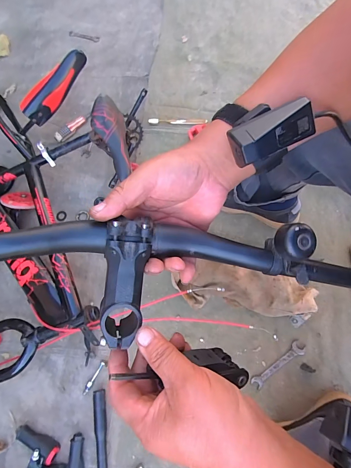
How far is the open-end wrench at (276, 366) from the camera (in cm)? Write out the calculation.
Edges: (256, 388), (305, 344)
Real size across the line of sight ≈ 15.2 cm
Size in the image = sqrt((305 - 256)^2 + (388 - 344)^2) = 66 px
Focal length ≈ 280 px
Distance from the camera = focal length * real size / size in the image = 280 * 15.2 / 66 = 64.5 cm
